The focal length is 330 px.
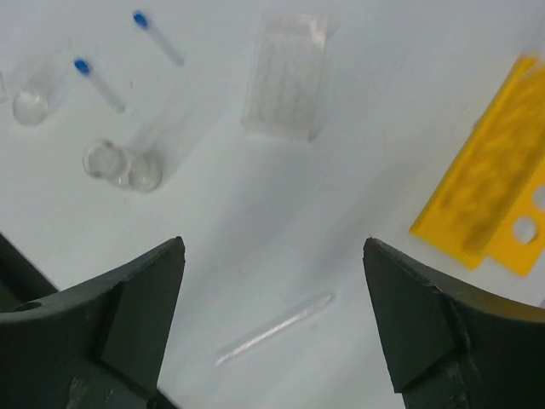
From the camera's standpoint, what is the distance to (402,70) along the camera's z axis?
1.255 ft

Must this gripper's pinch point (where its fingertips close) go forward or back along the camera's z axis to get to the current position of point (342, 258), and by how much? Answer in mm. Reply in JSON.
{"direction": "forward", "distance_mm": 223}

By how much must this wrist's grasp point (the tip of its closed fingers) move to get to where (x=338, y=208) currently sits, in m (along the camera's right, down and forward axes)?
(0.071, -0.015, 0.228)

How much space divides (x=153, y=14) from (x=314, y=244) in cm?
35.1

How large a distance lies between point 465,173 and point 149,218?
360 millimetres

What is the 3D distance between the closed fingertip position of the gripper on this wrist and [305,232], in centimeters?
23.2

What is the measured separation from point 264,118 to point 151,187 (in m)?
0.157

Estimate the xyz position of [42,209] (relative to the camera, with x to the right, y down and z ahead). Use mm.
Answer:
(-295, 3, 415)

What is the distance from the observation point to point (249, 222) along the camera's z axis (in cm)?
38.6

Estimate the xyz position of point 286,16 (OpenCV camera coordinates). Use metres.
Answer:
(0.012, -0.230, 0.401)

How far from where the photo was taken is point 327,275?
14.67 inches

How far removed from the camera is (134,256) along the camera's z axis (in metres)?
0.398

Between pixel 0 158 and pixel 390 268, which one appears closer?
pixel 390 268

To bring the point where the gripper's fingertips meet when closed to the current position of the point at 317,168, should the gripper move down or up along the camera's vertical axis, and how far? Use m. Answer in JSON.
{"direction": "up", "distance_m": 0.061}

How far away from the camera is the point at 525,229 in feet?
0.888

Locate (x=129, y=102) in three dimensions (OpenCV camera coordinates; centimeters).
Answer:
(-18.3, -13.0, 41.3)

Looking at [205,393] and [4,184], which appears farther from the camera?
[4,184]

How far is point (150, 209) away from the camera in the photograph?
400 mm

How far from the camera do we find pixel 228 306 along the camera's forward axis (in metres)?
0.381

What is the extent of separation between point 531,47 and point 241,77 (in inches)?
13.07

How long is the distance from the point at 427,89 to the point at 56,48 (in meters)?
0.467

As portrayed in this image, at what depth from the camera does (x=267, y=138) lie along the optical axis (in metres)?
0.391

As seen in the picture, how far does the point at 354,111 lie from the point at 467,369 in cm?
35.0

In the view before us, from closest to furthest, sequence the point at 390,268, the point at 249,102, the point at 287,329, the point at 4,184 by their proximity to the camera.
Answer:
the point at 390,268 < the point at 287,329 < the point at 249,102 < the point at 4,184

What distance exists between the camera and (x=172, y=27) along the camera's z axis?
1.361ft

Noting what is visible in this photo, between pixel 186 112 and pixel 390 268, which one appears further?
pixel 186 112

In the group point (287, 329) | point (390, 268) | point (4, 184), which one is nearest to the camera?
point (390, 268)
